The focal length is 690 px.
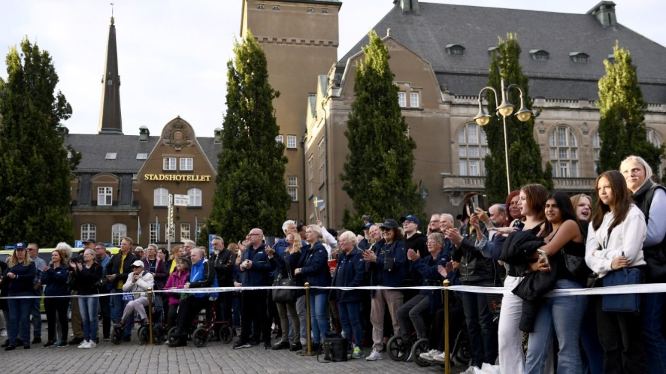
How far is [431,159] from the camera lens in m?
42.0

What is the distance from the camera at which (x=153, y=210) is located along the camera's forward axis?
57.4 meters

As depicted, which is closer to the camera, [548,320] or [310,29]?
[548,320]

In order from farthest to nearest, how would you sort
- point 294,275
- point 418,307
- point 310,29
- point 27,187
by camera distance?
point 310,29, point 27,187, point 294,275, point 418,307

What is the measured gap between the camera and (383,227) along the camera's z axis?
36.8 feet

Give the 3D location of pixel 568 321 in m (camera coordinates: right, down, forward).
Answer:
(2.09, 1.20, 6.10)

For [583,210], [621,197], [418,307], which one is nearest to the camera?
[621,197]

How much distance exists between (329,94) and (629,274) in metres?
36.2

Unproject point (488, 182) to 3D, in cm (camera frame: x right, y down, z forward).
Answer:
(861, -26, 3800)

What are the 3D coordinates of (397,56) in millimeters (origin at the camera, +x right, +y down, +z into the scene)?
(3978, -7998, 42031)

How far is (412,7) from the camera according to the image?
5003 centimetres

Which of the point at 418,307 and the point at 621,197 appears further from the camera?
the point at 418,307

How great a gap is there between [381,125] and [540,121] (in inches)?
555

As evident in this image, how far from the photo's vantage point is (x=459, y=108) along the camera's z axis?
141ft

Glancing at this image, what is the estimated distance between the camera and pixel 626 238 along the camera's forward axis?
579 cm

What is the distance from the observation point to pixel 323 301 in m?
12.0

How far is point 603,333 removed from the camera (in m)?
6.11

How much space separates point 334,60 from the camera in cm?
5044

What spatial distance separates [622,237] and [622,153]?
35.6 metres

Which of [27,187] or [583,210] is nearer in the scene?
[583,210]

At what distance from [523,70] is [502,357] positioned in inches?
1679

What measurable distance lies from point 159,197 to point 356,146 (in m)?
27.0

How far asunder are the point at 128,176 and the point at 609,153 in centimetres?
3917
